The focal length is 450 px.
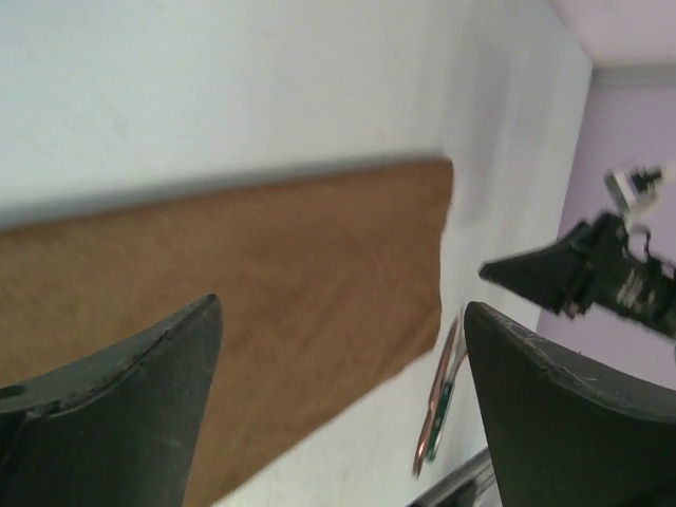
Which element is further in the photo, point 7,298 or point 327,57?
point 327,57

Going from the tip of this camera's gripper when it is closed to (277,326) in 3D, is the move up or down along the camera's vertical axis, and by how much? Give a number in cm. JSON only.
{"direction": "down", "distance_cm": 3.9}

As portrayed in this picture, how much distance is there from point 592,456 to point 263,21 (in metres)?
0.30

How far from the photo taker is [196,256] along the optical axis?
0.29 metres

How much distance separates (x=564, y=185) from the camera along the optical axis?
32.44 inches

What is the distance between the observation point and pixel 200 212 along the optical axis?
0.29 meters

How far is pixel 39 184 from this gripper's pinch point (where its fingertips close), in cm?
17.1

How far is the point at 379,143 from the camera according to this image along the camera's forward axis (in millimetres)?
405

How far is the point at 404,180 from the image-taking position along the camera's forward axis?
17.16 inches

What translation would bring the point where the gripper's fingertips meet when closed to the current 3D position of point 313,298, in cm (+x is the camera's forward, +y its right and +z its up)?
(23.0, -2.2, -1.9)

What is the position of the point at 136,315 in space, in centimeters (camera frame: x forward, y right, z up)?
(26.9, -11.9, -3.7)

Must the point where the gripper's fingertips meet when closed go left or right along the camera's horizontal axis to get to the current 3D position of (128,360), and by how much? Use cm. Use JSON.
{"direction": "left", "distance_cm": 4.4}

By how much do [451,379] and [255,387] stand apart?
13.87 inches

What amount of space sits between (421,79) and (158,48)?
263mm

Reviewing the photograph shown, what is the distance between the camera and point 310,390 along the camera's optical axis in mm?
401

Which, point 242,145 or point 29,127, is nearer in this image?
point 29,127

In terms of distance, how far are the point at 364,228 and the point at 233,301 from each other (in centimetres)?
14.5

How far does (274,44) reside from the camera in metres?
0.30

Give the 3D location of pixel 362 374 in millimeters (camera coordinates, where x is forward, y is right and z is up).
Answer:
(457, 25, -122)

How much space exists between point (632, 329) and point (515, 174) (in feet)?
1.31

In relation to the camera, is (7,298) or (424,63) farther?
(424,63)

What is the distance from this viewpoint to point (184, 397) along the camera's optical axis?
0.11m

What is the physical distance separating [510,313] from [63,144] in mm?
691

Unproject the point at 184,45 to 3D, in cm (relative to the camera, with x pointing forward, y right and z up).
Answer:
(25.9, -8.7, 11.8)

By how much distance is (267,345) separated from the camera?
352 mm

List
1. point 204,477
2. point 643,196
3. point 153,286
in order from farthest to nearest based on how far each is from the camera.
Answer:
1. point 643,196
2. point 204,477
3. point 153,286

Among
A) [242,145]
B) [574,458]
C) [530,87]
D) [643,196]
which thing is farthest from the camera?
[530,87]
